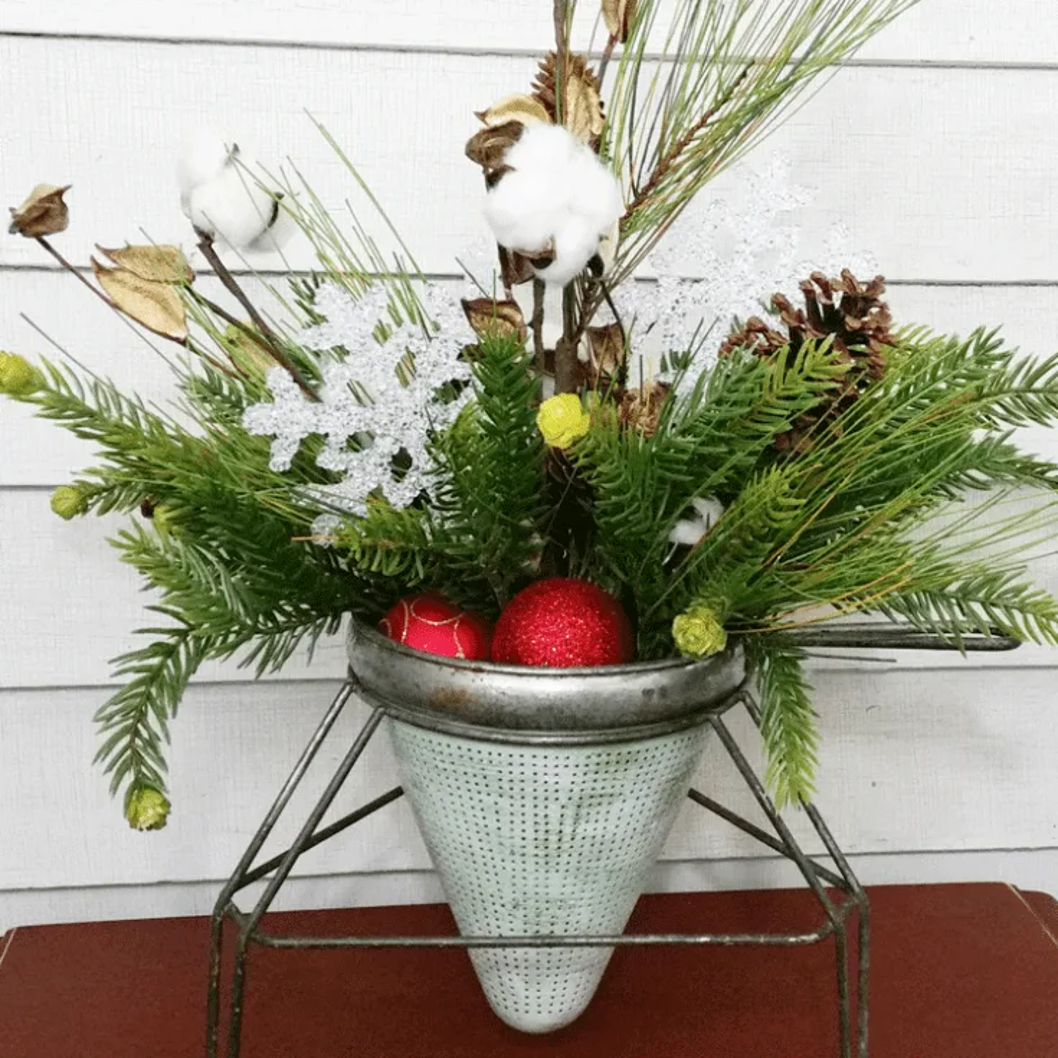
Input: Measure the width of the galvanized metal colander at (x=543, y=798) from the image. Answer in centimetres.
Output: Approx. 17.8 cm
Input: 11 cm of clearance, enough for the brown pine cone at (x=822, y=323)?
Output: Yep
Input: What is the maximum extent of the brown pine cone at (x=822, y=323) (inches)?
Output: Approx. 3.7 in
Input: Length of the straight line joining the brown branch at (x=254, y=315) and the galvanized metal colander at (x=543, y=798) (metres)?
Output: Approx. 0.275 m
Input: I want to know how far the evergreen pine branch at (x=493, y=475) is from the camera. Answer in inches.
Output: Approx. 33.0 in
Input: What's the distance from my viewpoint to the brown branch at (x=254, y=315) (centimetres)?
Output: Approx. 87.3 cm
